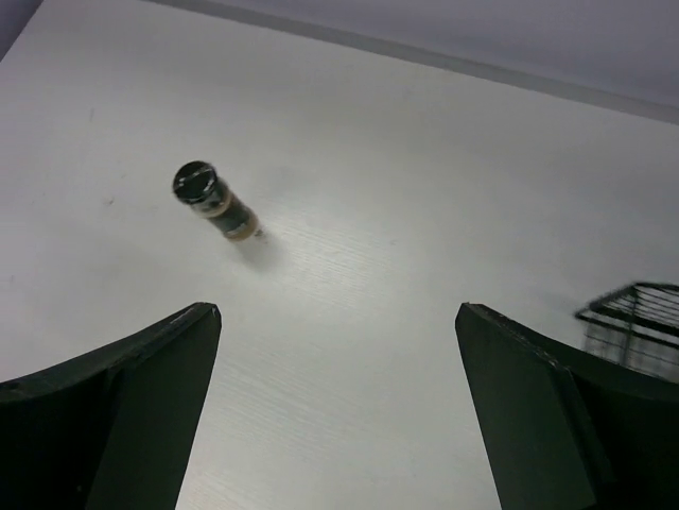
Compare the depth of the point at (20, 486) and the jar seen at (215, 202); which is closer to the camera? The point at (20, 486)
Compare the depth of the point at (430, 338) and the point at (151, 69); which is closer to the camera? The point at (430, 338)
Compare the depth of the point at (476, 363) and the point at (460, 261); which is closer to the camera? The point at (476, 363)
